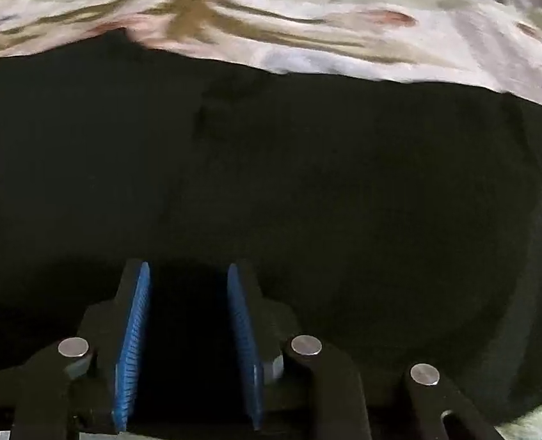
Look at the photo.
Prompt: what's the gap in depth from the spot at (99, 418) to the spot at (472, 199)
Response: 8.3 centimeters

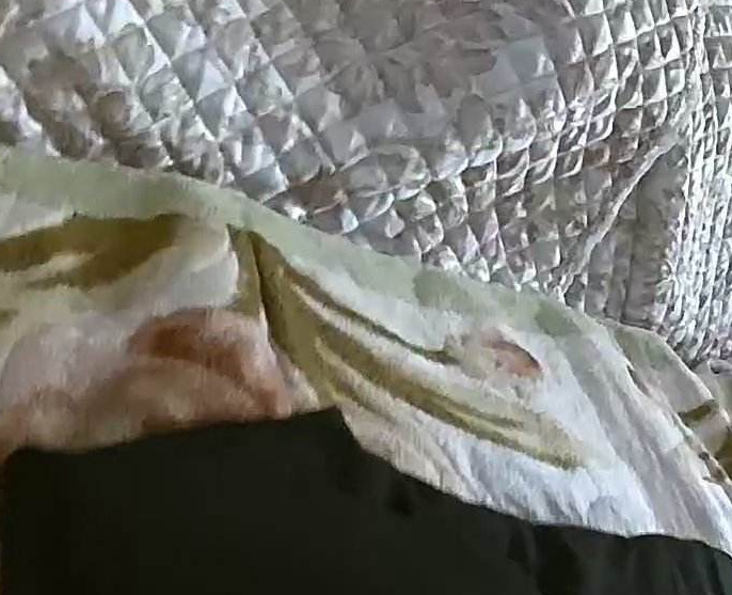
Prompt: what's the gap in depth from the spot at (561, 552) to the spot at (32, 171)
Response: 8.2 centimeters

